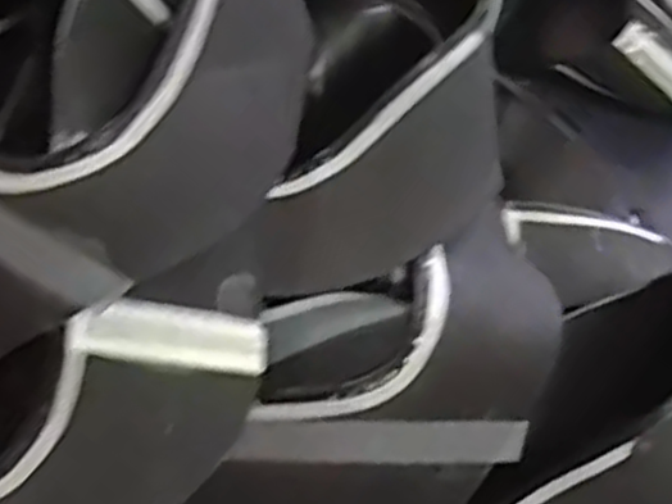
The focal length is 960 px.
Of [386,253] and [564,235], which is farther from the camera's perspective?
[564,235]

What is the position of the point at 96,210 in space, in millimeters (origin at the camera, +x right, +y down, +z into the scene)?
(-74, -13, 309)

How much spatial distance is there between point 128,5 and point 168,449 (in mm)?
149

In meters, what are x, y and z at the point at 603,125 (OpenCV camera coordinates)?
(0.145, -0.069, 0.515)

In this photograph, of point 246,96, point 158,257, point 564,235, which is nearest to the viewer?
point 158,257

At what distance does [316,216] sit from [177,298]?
62 millimetres

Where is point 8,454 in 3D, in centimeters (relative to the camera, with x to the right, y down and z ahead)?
(-10.5, 6.5, 31.7)

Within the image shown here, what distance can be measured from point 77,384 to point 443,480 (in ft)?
0.417

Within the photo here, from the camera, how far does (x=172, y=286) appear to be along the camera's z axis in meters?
0.326

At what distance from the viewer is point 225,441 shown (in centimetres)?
32.9

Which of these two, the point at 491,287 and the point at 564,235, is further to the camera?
the point at 564,235

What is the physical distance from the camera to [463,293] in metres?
0.351

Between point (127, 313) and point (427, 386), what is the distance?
104 millimetres

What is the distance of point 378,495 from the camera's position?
0.336m

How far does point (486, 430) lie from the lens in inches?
12.90

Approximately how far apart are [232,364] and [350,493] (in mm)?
62

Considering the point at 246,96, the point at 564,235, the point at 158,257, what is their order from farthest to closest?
1. the point at 564,235
2. the point at 246,96
3. the point at 158,257

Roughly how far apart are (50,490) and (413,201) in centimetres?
16.3

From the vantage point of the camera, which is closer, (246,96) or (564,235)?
(246,96)

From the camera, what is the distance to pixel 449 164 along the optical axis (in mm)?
372

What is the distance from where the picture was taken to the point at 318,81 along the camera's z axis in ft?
1.291

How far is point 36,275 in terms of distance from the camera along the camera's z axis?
30.3 centimetres

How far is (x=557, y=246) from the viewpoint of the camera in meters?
0.409
